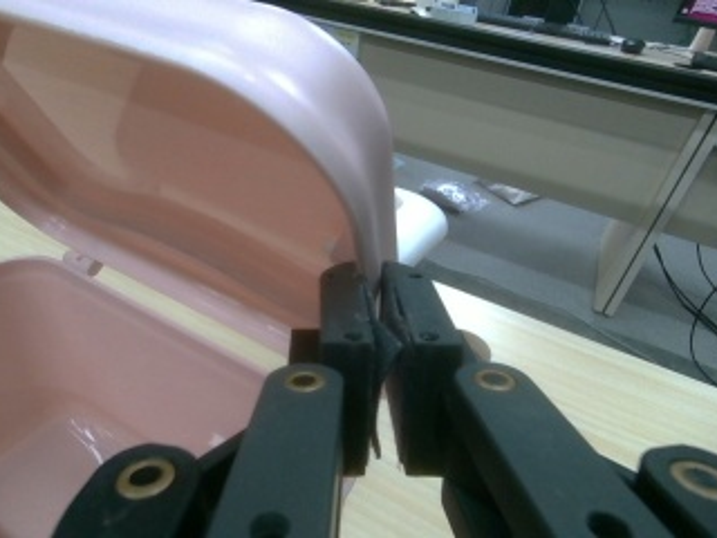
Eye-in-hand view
farther from lens, the spot at pixel (x=460, y=485) or the beige desk near (x=635, y=124):
beige desk near (x=635, y=124)
the beige desk near (x=635, y=124) distance from the spot at pixel (x=684, y=169) (feet):
0.6
viewer distance to the spot at pixel (x=704, y=350) (feet):
5.2
depth at the spot at pixel (x=599, y=256) (feet):
6.4
the spot at pixel (x=603, y=106) distance to camera (feet):
4.6
